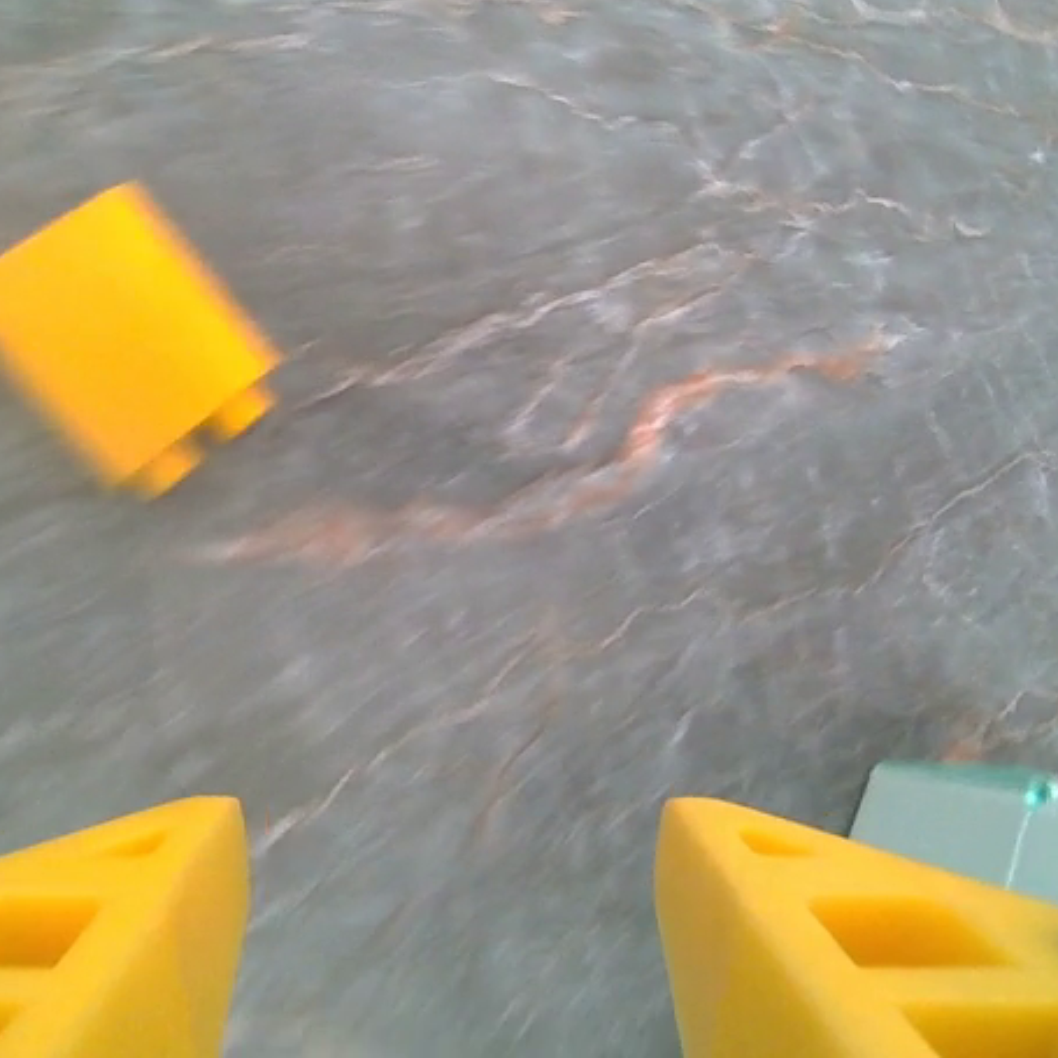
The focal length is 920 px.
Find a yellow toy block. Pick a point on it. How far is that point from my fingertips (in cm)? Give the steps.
Where the fingertips would meet: pixel (451, 840), depth ≈ 9.4 cm
Yellow toy block: pixel (129, 342), depth ≈ 14.4 cm
Forward = object depth − fingertip depth = 14.4 − 9.4 = 5.0 cm
Right of the fingertips ≈ -5.0 cm
Down from the fingertips ≈ -6.0 cm
Straight-line distance = √(forward² + right² + down²) = √(5.0² + (-5.0)² + (-6.0)²) = 9.3 cm
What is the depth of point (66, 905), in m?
0.070
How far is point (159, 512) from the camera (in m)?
0.157
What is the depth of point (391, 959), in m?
0.161
